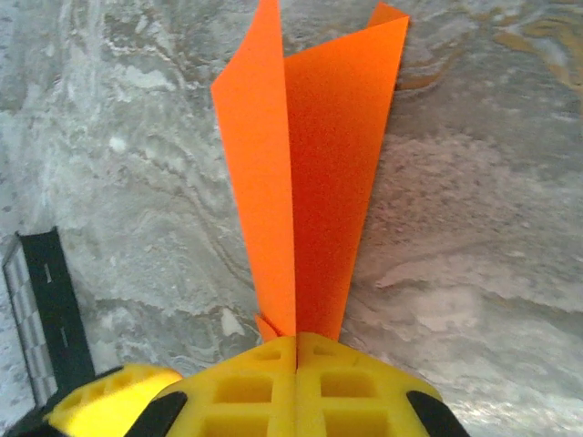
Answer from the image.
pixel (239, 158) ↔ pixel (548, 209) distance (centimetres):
13
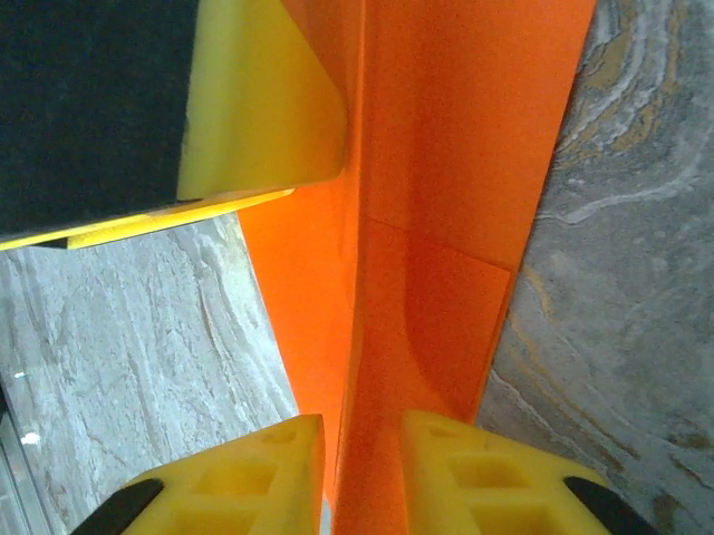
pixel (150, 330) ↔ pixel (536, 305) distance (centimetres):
15
